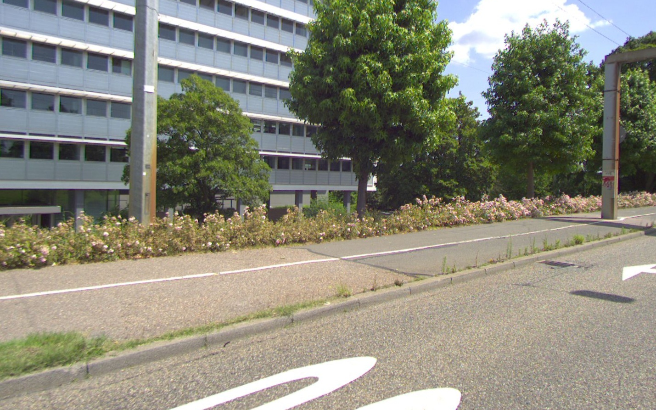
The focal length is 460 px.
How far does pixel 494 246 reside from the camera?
9.55 m

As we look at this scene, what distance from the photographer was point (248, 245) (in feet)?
29.1

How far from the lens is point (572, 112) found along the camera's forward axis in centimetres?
1956

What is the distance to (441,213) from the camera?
44.0 ft

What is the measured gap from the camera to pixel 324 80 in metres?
11.0

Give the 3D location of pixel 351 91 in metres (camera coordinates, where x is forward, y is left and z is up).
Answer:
(10.70, -0.56, 2.60)

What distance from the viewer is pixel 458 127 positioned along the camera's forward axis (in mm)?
37061

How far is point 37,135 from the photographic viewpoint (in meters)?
31.5

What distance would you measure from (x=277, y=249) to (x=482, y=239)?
4.78 meters

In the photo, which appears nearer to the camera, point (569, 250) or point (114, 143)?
point (569, 250)

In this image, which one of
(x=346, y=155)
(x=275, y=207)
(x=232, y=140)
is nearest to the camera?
(x=346, y=155)

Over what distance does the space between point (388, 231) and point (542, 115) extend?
10.9 metres

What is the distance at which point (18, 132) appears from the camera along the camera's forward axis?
30.8 metres

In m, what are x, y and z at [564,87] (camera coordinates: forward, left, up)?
(18.92, -9.72, 4.67)

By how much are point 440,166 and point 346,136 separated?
2645cm

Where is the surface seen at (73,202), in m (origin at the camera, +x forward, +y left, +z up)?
(34.35, 19.61, 0.18)

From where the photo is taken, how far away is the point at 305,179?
158 feet

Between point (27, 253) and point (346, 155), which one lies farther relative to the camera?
point (346, 155)

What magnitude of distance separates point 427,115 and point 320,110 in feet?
8.71

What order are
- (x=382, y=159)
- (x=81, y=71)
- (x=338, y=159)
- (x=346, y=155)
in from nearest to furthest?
(x=346, y=155)
(x=338, y=159)
(x=382, y=159)
(x=81, y=71)

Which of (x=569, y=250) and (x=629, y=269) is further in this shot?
(x=569, y=250)

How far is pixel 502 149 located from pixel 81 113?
29.8 m

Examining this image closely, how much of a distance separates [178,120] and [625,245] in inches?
794
